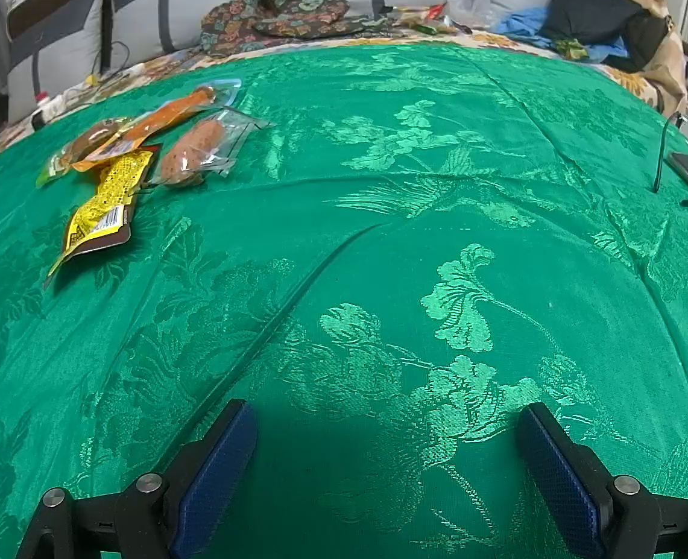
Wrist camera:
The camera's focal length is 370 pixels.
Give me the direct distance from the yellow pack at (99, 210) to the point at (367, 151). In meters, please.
~0.176 m

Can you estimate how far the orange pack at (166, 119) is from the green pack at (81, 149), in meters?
~0.105 m

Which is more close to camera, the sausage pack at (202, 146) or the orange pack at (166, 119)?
the sausage pack

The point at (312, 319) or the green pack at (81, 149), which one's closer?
the point at (312, 319)

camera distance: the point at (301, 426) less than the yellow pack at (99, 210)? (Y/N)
Y

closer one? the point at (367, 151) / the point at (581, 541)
the point at (581, 541)

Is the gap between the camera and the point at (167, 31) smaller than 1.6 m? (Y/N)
Y

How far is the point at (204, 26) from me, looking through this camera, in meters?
~0.835 m

